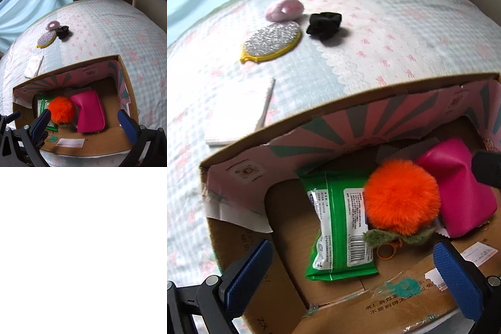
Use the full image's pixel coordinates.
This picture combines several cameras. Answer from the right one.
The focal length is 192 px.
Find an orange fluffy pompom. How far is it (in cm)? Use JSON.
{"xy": [401, 199], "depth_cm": 15.6}
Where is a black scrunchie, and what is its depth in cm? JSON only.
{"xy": [322, 24], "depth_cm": 21.8}
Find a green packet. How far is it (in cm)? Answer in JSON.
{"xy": [338, 231], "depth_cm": 16.9}
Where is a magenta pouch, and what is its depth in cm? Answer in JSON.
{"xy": [465, 194], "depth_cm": 16.3}
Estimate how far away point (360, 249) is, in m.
0.18
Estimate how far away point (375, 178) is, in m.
0.17
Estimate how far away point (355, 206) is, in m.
0.18
